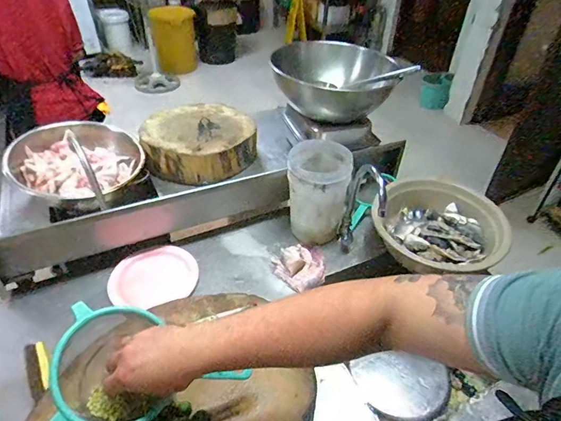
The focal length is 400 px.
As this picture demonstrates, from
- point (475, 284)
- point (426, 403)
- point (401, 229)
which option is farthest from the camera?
point (401, 229)

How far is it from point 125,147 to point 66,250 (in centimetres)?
43.5

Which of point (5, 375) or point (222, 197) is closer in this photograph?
point (5, 375)

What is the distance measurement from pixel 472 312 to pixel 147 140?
1094 mm

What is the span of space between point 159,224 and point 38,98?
0.803 meters

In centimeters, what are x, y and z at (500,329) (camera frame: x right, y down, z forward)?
(18.5, 10.0, 33.7)

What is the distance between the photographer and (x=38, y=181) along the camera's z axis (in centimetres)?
111.9

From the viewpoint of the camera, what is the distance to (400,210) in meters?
1.245

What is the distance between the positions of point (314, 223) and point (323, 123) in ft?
1.405

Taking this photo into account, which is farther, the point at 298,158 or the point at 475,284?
the point at 298,158

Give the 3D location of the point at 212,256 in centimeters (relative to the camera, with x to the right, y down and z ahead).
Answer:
(-17.7, 11.9, 104.3)

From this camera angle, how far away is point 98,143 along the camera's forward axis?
1254mm

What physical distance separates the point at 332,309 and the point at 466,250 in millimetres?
810

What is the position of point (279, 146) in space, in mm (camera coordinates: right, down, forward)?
(-4, -228, 1432)

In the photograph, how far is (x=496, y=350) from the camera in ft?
1.104

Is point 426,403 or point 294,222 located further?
point 294,222

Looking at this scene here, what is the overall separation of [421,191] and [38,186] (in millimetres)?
1123

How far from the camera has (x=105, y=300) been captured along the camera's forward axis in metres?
0.896

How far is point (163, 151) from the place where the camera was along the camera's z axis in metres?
1.187

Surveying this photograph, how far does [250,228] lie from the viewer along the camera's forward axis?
3.749 ft

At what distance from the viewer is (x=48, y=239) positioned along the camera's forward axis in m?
0.923

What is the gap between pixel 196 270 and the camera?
100.4 centimetres

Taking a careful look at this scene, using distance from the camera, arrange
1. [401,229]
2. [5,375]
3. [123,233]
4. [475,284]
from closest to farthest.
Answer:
[475,284] < [5,375] < [123,233] < [401,229]
